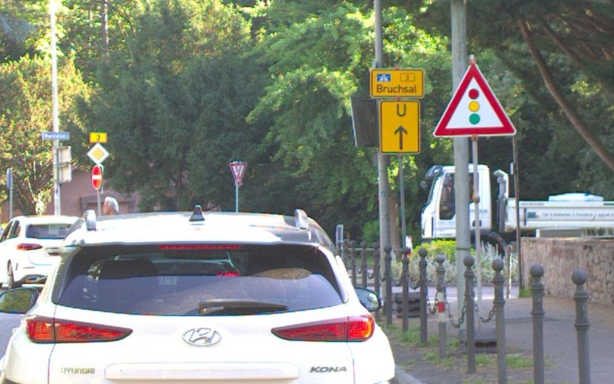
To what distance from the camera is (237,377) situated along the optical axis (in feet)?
30.3

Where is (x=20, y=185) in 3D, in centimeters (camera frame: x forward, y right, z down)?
(7724, -988, -22)

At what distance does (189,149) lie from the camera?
6941 cm

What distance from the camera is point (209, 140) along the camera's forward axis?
69.9m

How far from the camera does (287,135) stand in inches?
2717

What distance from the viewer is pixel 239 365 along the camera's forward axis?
365 inches

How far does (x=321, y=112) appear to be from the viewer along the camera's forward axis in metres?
67.7

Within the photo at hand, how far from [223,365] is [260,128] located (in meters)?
60.4

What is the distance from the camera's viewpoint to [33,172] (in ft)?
255

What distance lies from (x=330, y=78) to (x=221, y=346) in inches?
2274

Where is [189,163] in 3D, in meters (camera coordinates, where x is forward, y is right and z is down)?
(71.36, -3.74, -0.89)

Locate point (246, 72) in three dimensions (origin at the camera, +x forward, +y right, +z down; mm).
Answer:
(69048, -1857, -3644)

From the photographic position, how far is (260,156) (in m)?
69.1

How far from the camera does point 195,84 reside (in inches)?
2778
